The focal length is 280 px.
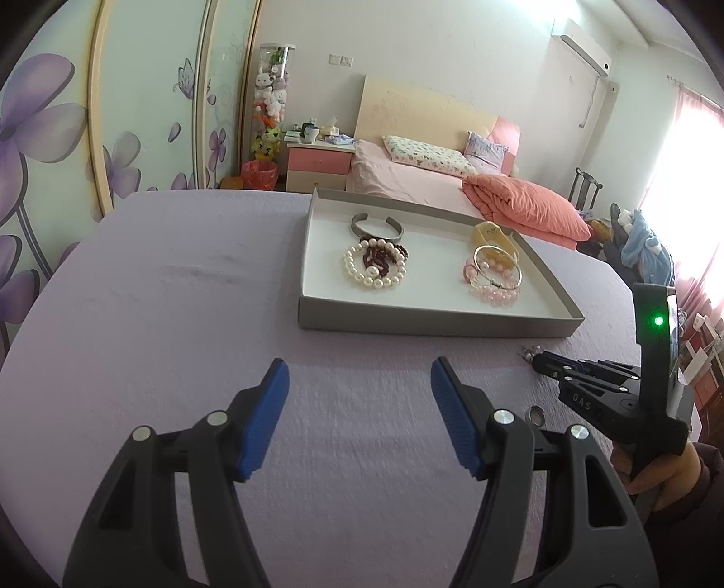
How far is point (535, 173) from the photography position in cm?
228.3

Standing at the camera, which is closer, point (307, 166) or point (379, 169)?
point (379, 169)

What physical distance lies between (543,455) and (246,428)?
91mm

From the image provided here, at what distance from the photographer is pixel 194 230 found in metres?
0.284

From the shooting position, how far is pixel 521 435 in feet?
0.207

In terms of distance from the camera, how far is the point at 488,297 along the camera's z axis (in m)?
0.296

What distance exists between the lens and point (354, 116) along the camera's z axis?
6.003 ft

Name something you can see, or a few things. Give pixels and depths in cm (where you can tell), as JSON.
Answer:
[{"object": "small ring", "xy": [536, 414]}, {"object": "lilac-covered desk", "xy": [159, 308], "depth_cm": 19.6}]

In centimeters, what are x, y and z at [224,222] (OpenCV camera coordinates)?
(-16.8, -8.9, 30.6)

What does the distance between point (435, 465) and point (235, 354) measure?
160 mm

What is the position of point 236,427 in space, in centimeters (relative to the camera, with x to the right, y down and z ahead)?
(-3.8, 4.1, 7.2)

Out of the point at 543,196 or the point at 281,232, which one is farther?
the point at 543,196

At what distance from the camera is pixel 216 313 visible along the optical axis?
0.208 m

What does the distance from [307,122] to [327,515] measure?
2.249 m

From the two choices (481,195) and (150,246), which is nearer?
(150,246)

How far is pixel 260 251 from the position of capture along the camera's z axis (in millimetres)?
278

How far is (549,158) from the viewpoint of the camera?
2166 mm

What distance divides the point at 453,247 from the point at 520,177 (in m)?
2.688
